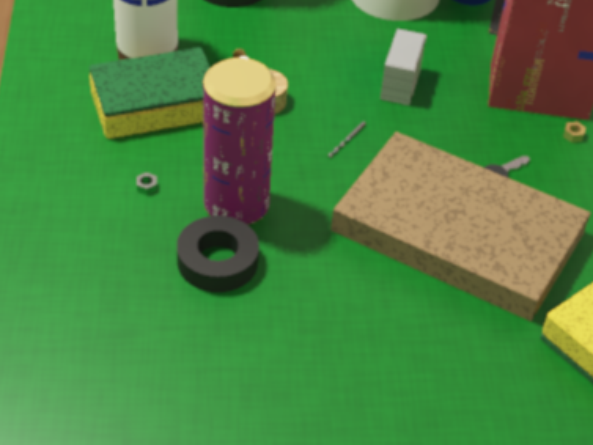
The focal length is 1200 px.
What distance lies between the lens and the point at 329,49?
44.23 inches

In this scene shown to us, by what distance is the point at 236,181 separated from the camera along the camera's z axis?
919mm

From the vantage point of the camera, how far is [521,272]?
35.79 inches

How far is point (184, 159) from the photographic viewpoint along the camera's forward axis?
101.1cm

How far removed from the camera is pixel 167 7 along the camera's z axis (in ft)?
3.429

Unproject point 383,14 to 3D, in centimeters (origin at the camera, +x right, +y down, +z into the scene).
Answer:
(8.2, -19.8, 115.7)

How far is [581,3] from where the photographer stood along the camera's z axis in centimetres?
98.9

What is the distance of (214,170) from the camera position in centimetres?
91.9

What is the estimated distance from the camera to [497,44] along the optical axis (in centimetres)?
107.7

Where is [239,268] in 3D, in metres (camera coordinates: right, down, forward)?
(-0.043, 0.035, 0.905)

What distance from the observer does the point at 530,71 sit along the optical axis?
1044 millimetres
